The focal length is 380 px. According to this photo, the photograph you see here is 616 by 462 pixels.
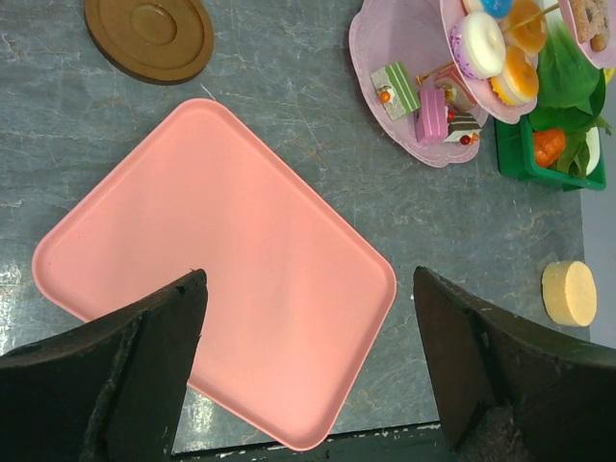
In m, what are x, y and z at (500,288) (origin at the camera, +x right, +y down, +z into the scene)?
(0.284, 0.086, 0.572)

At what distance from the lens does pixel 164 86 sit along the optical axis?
1.137 feet

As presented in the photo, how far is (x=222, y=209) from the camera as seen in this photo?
35.8 cm

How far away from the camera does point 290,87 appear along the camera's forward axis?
420 mm

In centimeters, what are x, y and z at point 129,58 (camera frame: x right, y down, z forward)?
(-16.1, -15.2, 32.5)

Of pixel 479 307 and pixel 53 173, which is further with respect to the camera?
pixel 53 173

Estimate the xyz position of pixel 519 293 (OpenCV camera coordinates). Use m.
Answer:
(0.327, 0.097, 0.596)

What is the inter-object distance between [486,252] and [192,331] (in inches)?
20.80

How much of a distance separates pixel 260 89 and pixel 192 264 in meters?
0.198

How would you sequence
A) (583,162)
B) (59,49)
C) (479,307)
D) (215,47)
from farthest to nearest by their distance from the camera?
1. (583,162)
2. (215,47)
3. (59,49)
4. (479,307)

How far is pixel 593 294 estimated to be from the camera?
63.7cm

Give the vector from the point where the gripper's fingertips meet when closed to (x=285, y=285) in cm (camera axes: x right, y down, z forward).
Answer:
(-2.7, 3.4, 23.3)

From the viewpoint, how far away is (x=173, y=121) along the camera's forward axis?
0.341m

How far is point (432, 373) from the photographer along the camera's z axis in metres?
0.126

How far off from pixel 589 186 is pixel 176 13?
27.08 inches

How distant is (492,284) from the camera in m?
0.563

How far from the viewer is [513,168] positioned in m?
0.587

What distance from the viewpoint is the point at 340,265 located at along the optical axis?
42.0cm

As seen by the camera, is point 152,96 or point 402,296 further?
point 402,296

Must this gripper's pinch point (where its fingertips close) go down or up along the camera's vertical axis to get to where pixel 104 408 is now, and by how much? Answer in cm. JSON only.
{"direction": "down", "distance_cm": 1.8}

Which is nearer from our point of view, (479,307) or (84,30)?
(479,307)

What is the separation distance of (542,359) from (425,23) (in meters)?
0.602

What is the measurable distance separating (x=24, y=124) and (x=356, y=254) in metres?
0.327

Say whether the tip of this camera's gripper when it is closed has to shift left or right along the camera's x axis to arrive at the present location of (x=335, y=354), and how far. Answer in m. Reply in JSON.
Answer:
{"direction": "right", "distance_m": 0.025}

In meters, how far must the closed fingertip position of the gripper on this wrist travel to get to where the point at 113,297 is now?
0.222

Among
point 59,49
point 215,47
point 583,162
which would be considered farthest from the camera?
point 583,162
